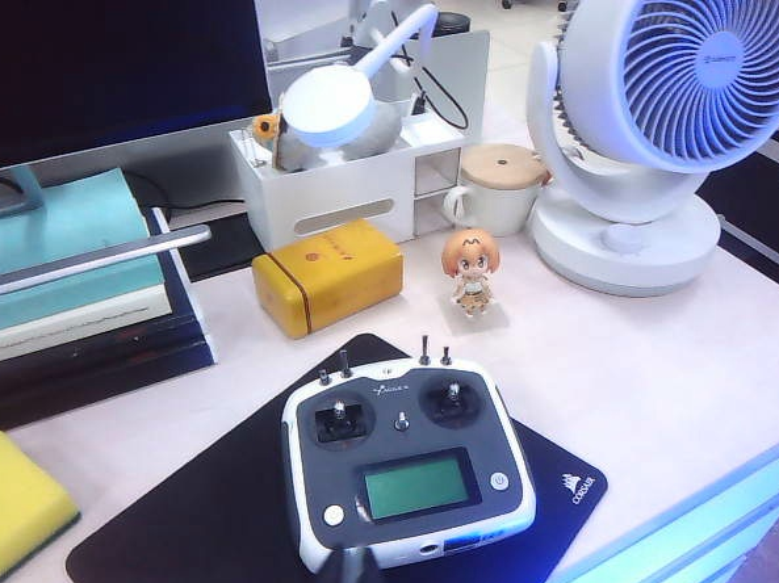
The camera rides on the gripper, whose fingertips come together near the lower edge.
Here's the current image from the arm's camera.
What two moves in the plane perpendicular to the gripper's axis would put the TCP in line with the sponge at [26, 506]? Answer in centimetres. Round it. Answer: 26 centimetres to the left / 24 centimetres down
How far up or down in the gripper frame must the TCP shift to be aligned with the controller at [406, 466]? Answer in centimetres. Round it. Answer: 22 centimetres down
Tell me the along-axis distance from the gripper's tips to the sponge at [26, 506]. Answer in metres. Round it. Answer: 0.24 metres
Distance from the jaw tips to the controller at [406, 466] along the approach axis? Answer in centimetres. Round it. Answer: 26 centimetres
